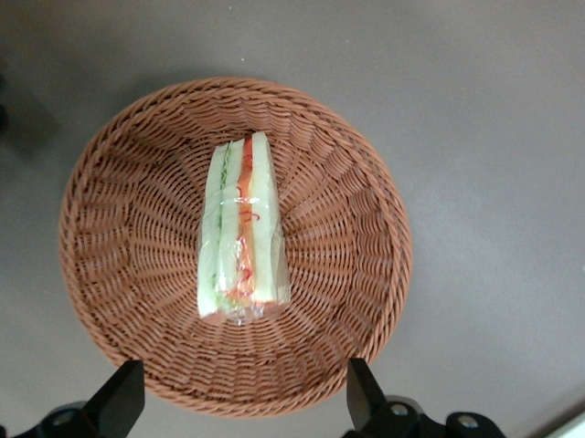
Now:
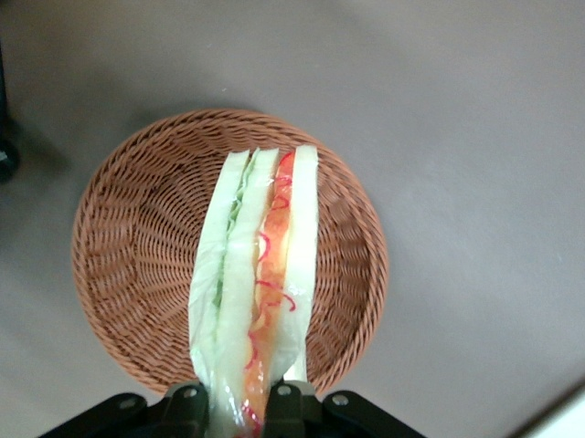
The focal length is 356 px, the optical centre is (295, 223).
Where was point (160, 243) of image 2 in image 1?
[159, 224]
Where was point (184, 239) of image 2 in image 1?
[186, 222]
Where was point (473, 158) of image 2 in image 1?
[505, 156]
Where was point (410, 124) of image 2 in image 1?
[443, 114]
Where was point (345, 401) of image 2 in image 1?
on the gripper
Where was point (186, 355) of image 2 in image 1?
[180, 348]
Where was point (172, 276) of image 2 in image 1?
[169, 262]
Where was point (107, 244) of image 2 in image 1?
[99, 221]
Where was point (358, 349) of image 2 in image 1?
[371, 352]
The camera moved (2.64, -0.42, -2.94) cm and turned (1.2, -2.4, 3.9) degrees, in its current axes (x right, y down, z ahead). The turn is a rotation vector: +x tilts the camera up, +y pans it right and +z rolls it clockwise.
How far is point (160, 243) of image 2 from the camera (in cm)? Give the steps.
In image 1: (159, 224)
Lens distortion: small
Corrected for the turn = (159, 224) rotated by (-1.2, 2.4, -3.9) degrees = (176, 240)
Shift in x = 176 - 160 = 16 px
Pixels from centre = 176 - 295 = -119 px
Depth = (focal length × move right - pixels from centre × move ahead) / shift = (356 × 2.64 - (-119) × (-2.94)) / 16 = (939.84 - 349.86) / 16 = 589.98 / 16 = 36.9 cm
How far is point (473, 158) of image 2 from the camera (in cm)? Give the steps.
In image 1: (505, 156)
Lens distortion: small
Corrected for the turn = (505, 156) rotated by (-1.2, 2.4, -3.9) degrees = (520, 147)
Shift in x = 520 - 473 = 47 px
Pixels from centre = 520 - 295 = 225 px
Depth = (focal length × move right - pixels from centre × move ahead) / shift = (356 × 2.64 - 225 × (-2.94)) / 47 = (939.84 - (-661.5)) / 47 = 1601.34 / 47 = 34.1 cm
